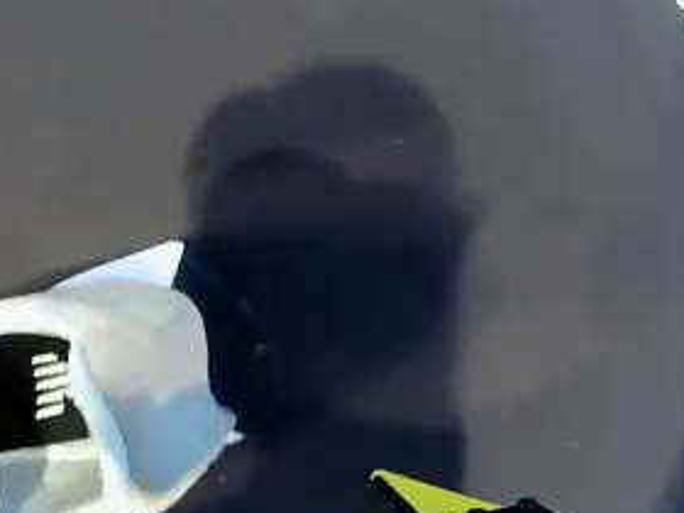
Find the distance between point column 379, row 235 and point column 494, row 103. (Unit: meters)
0.089 meters
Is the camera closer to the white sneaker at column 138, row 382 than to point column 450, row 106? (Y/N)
Y
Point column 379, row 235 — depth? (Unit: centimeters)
23.4 centimeters
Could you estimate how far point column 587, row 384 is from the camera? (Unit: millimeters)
254 millimeters
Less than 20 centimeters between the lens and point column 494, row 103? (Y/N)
N
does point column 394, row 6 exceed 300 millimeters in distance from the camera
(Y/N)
N
